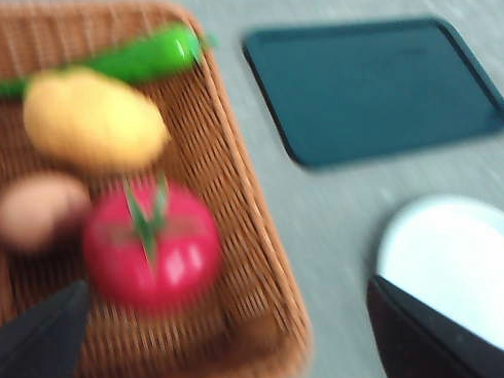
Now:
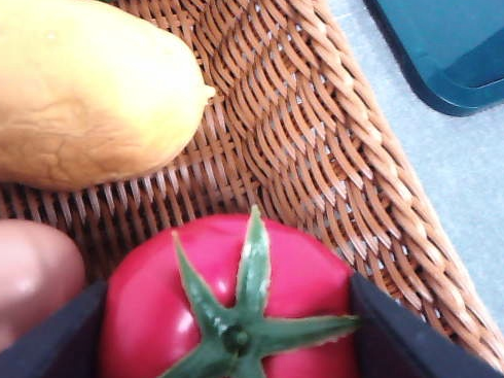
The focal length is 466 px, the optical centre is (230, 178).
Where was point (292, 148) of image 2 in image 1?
[208, 171]
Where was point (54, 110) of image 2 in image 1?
[96, 132]
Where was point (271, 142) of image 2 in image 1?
[198, 167]
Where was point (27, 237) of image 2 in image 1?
[74, 187]
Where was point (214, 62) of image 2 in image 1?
[176, 126]
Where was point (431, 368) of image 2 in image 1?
on the gripper
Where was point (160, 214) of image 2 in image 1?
hidden
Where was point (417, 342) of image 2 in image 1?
on the gripper
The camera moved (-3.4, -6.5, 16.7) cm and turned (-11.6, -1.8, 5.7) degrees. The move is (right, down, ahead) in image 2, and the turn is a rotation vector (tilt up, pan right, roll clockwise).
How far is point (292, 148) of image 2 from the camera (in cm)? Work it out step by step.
Same point in image 1: (208, 171)
Lens distortion: small
Corrected for the turn = (208, 171) rotated by (11.6, 1.8, -5.7) degrees = (217, 77)
Parallax in x = 217 - 292 = -75 px
Pixels from centre = 217 - 230 = -13 px
Depth = (focal length * move right - pixels from centre * move ahead) / parallax = (466 * (-3.4) - (-13) * 16.7) / (-75) = (-1584.4 - (-217.1)) / (-75) = -1367.3 / (-75) = 18.2 cm
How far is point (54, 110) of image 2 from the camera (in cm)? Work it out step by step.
Same point in image 1: (96, 132)
Lens distortion: small
Corrected for the turn = (96, 132) rotated by (11.6, 1.8, -5.7) degrees = (98, 48)
Parallax in y = 48 - 110 = -62 px
Pixels from centre = 48 - 178 = -130 px
Depth = (focal length * move down - pixels from centre * move ahead) / parallax = (466 * (-6.5) - (-130) * 16.7) / (-62) = (-3029 - (-2171)) / (-62) = -858 / (-62) = 13.8 cm
